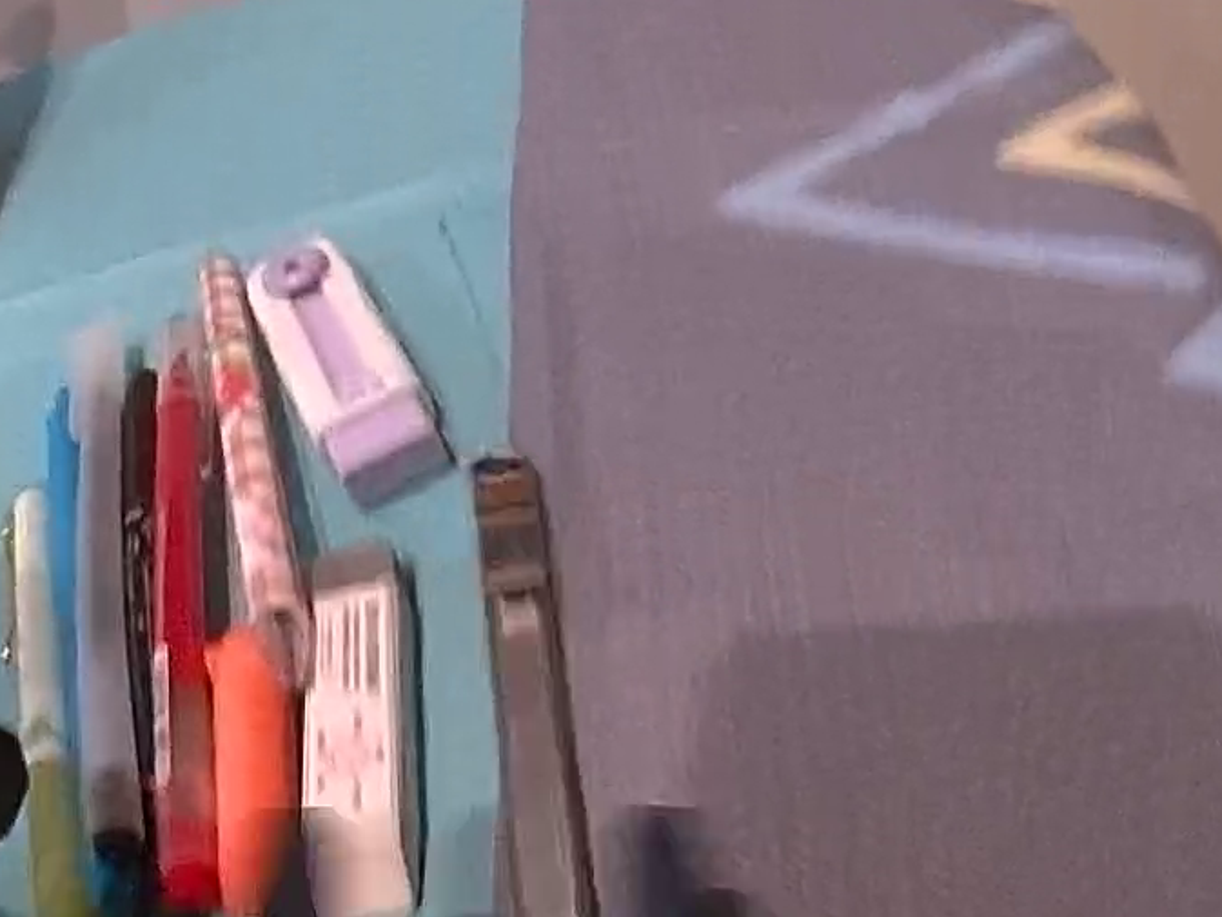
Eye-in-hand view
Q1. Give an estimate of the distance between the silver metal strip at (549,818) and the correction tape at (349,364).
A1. 10.1 cm

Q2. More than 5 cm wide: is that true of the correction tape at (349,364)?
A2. Nope

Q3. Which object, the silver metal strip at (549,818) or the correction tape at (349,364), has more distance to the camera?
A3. The correction tape

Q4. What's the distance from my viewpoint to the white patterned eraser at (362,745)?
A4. 16.6 cm

